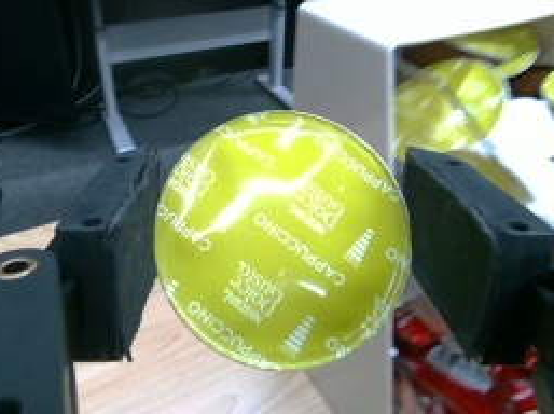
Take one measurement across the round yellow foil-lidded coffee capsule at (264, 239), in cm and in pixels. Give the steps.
Actual size ~ 4.7 cm
Endpoints: (156, 239), (408, 239)
Apparent size = 408 - 156 = 252 px
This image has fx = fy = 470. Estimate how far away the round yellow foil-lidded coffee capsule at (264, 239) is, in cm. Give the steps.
Distance = focal length * actual size / apparent size = 470 * 4.7 / 252 = 8.8 cm
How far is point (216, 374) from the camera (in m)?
0.34
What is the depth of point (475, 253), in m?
0.07
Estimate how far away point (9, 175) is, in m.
1.58
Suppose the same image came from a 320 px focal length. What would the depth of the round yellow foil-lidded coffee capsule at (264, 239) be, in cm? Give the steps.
Distance = focal length * actual size / apparent size = 320 * 4.7 / 252 = 6.0 cm
